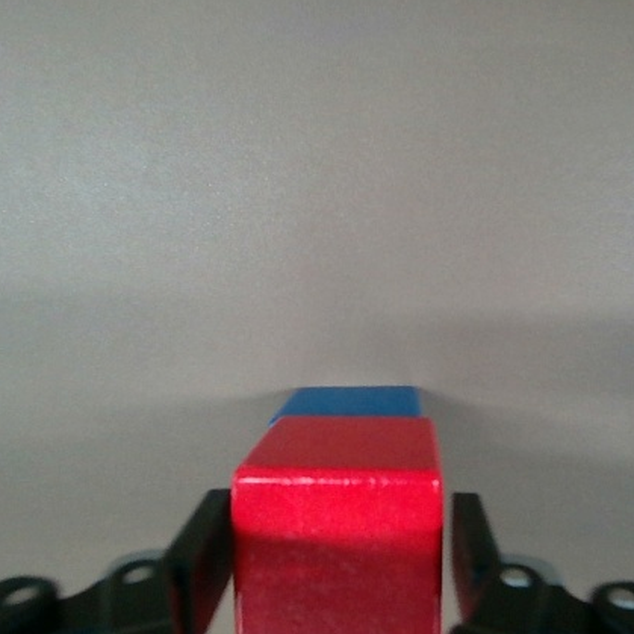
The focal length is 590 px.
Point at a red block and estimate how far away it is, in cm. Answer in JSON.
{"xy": [338, 497], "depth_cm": 13.8}
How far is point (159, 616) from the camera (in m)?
0.10
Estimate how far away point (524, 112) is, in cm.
22.3
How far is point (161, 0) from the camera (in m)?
0.22
